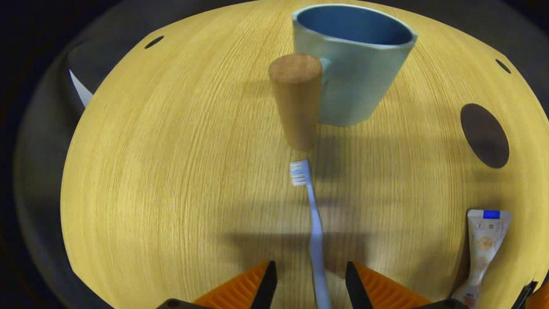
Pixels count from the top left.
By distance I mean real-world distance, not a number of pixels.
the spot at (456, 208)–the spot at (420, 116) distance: 109 mm
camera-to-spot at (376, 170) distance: 142 mm
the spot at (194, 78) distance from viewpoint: 216 mm
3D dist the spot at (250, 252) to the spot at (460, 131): 251 mm
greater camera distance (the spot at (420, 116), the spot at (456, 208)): the spot at (420, 116)
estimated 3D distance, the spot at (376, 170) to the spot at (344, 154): 30 mm
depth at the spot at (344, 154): 151 mm
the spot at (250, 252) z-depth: 137 mm
